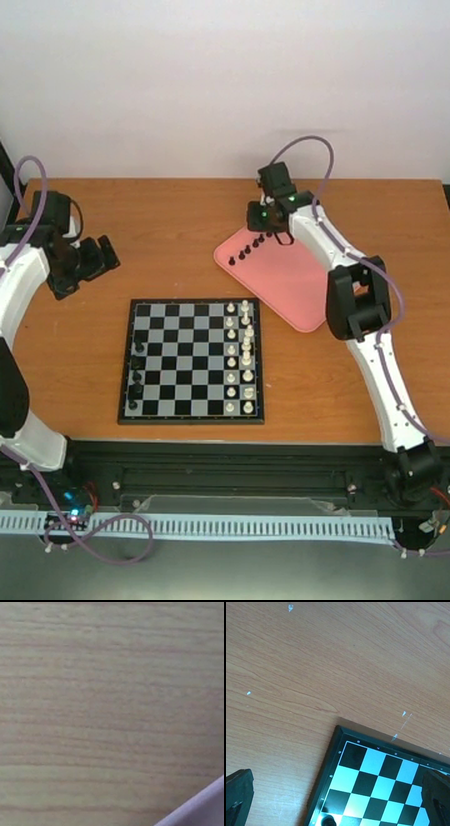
(1) dist the surface at 71,708 to the surface at 157,788?
(A) 1.5in (B) 5.7in (C) 3.6in (D) 2.3in
Solution: A
(2) How much distance separates the camera from the surface at 104,824?
(A) 8.2in (B) 3.0in (C) 4.9in (D) 1.8in
Solution: C
(3) What is the distance between the surface at 174,733 and the surface at 158,783, measured point to point, in inches?
Solution: 0.6in
(4) How far are the surface at 187,665 and the surface at 104,824 from each other?
(A) 0.9in (B) 2.0in
Solution: B
